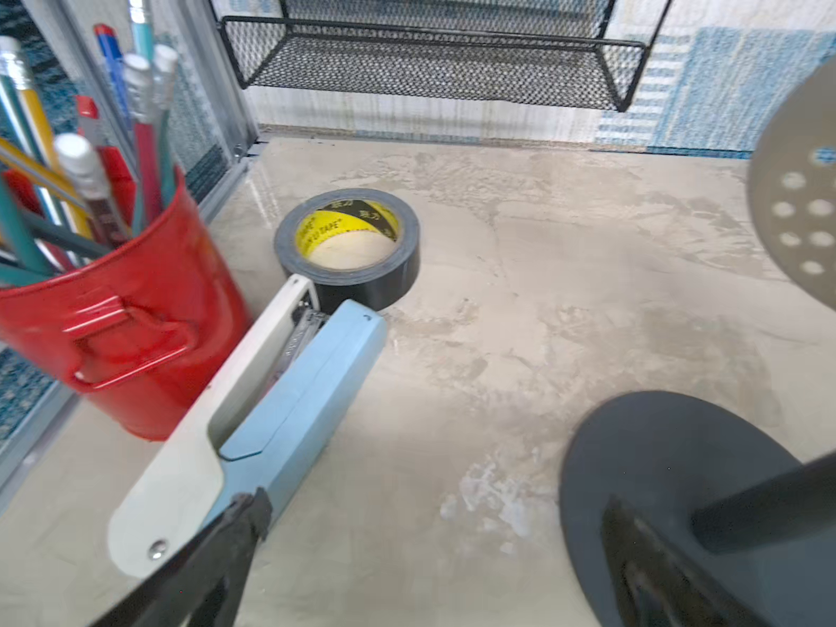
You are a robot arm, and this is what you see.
(1) wrist cam: the rack near (535, 47) above or below the jaws' center line, how far
Answer in a sentence.
Solution: The vertical component of the rack near (535, 47)'s offset from the gripper axis, in the wrist image, is 5.3 inches up.
(2) Tell me which way, left or right, the TCP should go for the rack near (535, 47). Answer in a sentence.
Solution: To line up with the rack near (535, 47), the gripper must shift right.
